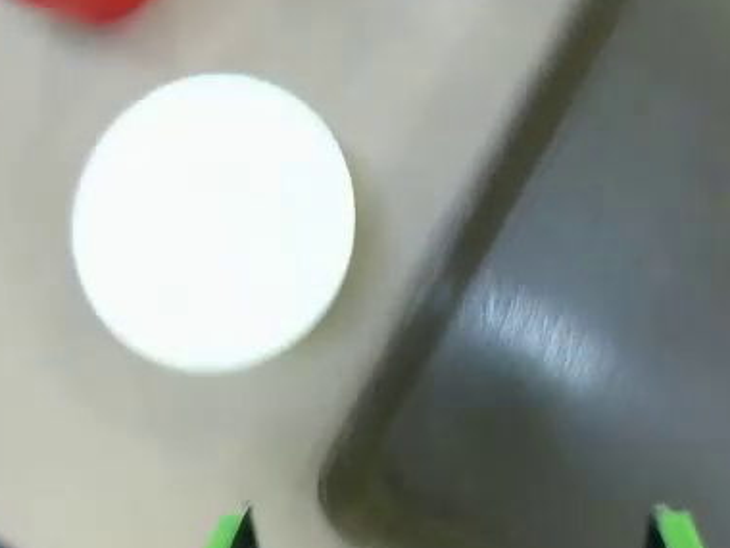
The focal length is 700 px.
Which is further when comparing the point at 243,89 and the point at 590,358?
the point at 590,358

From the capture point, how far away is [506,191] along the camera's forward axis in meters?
0.30

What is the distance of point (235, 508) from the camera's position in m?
0.31

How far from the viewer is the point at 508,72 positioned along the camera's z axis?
303mm

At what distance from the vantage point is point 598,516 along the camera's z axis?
11.58 inches

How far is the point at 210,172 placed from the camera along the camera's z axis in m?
0.27

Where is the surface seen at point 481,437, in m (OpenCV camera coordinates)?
(0.051, 0.072, 0.299)

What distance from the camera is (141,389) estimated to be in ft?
1.04

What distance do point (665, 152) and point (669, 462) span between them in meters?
0.14

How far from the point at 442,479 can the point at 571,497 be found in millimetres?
60

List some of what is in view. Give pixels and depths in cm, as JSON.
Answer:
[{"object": "bowl", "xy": [214, 222], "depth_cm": 27.0}]

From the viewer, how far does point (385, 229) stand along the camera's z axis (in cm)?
30.7

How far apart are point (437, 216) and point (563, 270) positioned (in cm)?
6.0

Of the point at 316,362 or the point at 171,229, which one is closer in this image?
the point at 171,229

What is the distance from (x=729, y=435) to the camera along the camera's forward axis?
28.8 cm

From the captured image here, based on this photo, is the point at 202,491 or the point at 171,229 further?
the point at 202,491

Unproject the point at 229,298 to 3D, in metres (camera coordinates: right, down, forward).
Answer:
(-0.053, 0.009, 0.269)

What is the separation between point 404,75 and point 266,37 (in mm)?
68
